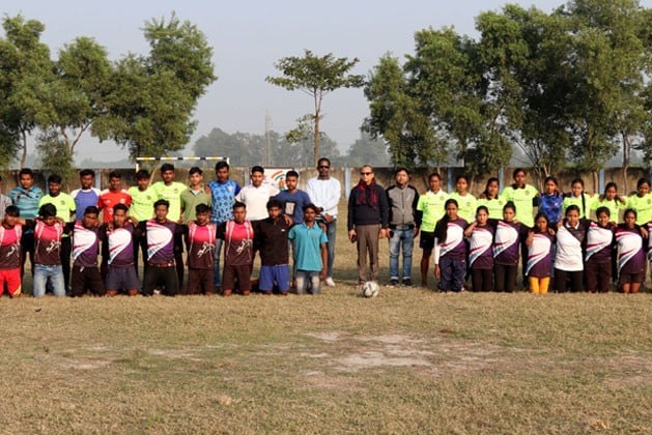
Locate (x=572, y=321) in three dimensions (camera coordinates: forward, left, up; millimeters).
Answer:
(9054, -2503, -1057)

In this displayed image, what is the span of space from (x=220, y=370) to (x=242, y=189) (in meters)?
5.56

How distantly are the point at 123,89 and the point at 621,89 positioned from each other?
21.3 metres

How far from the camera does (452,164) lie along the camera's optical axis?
43.7 meters

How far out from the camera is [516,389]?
6.27 m

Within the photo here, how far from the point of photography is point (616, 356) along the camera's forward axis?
292 inches

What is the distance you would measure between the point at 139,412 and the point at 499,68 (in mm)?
35145

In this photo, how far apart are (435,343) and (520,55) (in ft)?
105

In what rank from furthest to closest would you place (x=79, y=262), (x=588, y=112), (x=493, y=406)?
(x=588, y=112) → (x=79, y=262) → (x=493, y=406)

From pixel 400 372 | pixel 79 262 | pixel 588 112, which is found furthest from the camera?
pixel 588 112

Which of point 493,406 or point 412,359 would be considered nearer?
point 493,406

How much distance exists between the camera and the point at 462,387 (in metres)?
6.36

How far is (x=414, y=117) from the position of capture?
38.8 meters

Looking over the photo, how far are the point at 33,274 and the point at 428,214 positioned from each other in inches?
205

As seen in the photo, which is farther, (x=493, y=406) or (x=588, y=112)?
(x=588, y=112)

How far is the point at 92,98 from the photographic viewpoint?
38.9m

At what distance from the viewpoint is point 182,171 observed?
37778 mm

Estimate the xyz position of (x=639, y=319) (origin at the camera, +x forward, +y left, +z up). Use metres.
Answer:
(9.16, -3.21, -1.05)

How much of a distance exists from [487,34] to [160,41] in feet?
49.6

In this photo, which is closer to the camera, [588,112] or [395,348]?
[395,348]

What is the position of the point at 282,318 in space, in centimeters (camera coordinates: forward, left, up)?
(939, 46, -107)

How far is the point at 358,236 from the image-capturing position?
474 inches

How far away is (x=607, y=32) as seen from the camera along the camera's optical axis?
3793cm
